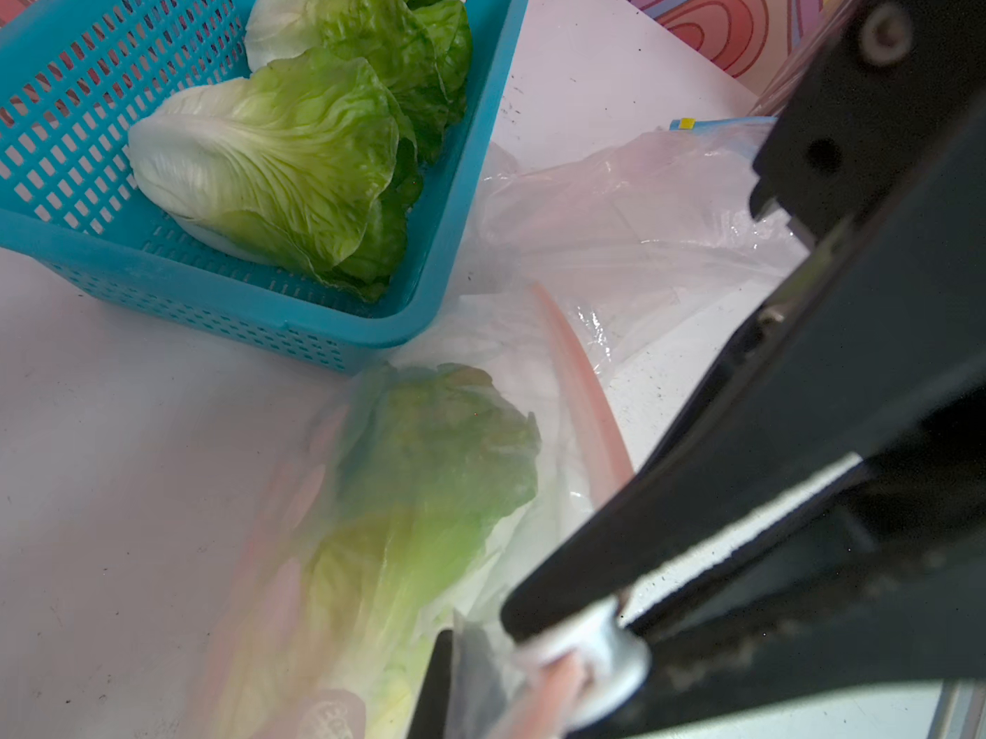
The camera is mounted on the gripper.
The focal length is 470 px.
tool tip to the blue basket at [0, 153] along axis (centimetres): 21
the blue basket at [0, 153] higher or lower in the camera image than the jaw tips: higher
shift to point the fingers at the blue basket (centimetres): left by 24, then up by 8
